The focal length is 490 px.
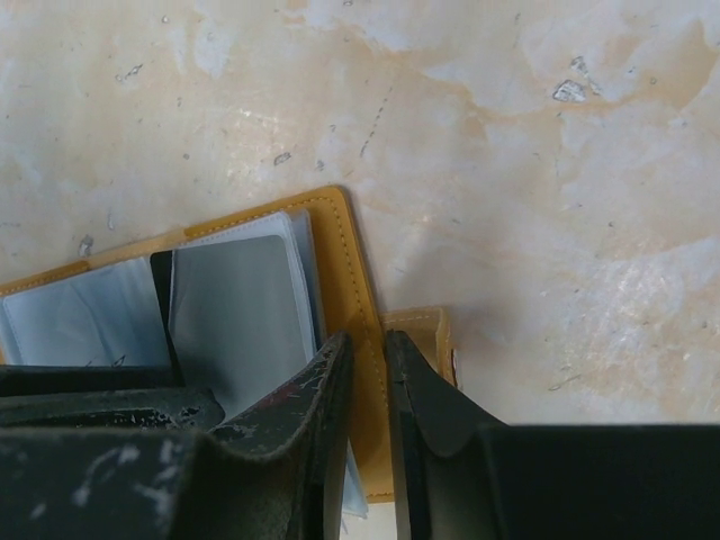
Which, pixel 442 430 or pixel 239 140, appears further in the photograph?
pixel 239 140

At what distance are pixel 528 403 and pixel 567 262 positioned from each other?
0.044 metres

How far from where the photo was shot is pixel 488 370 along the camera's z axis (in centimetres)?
14.6

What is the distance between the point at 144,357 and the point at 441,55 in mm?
138

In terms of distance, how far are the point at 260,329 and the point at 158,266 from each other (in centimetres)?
4.1

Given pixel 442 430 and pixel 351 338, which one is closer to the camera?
pixel 442 430

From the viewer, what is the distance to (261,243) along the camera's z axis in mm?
151

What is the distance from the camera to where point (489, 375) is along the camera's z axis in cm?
14.6

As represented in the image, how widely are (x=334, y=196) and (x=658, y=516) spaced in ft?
0.426

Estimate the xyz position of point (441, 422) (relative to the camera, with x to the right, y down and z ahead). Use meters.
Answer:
(0.013, 0.025, 0.078)

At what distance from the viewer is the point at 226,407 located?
0.162 metres

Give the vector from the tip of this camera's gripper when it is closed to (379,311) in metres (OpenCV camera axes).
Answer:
(0.003, -0.009, 0.004)

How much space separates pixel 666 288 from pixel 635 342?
0.68 inches

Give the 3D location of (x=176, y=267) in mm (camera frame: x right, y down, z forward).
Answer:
(-60, -1, 161)

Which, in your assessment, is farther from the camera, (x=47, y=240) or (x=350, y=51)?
(x=47, y=240)

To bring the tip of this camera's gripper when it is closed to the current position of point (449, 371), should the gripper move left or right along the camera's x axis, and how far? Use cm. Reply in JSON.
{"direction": "right", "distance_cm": 2.4}

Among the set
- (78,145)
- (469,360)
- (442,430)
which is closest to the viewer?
(442,430)

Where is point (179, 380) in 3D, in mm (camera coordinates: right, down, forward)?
(-61, 37, 166)

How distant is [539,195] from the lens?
0.134 meters

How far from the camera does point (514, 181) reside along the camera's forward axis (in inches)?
5.34

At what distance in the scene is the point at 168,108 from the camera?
165mm

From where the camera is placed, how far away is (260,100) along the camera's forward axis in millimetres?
154

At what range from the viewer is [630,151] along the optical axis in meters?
0.126

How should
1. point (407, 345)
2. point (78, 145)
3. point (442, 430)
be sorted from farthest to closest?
point (78, 145), point (407, 345), point (442, 430)

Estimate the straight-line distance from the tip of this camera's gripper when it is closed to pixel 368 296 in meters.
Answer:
0.013

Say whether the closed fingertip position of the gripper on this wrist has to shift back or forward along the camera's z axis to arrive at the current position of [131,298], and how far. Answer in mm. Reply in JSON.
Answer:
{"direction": "forward", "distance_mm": 21}

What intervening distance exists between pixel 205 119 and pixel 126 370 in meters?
0.085
